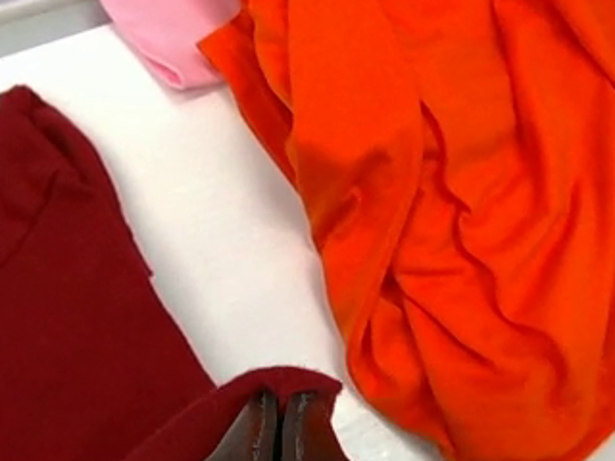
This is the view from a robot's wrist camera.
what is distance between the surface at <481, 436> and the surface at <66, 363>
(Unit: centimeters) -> 16.9 cm
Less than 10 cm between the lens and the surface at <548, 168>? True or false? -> false
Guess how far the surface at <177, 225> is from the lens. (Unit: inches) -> 13.7 in
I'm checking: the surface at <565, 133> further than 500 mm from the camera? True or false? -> false
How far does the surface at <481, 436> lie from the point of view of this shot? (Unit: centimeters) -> 29.2 cm
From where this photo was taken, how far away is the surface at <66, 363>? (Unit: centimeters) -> 30.4 cm
